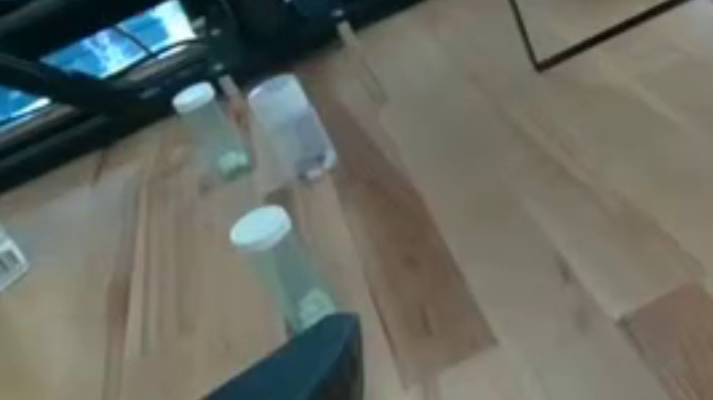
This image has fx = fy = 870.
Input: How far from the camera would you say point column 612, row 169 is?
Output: Close to 42.6 cm.
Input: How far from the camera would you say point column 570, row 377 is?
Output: Close to 32.4 cm.
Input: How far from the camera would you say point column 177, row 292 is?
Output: Close to 50.4 cm.
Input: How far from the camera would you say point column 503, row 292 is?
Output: Close to 38.3 cm.
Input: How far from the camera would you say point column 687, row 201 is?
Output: Close to 37.9 cm.
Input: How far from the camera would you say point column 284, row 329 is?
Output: Close to 43.1 cm.
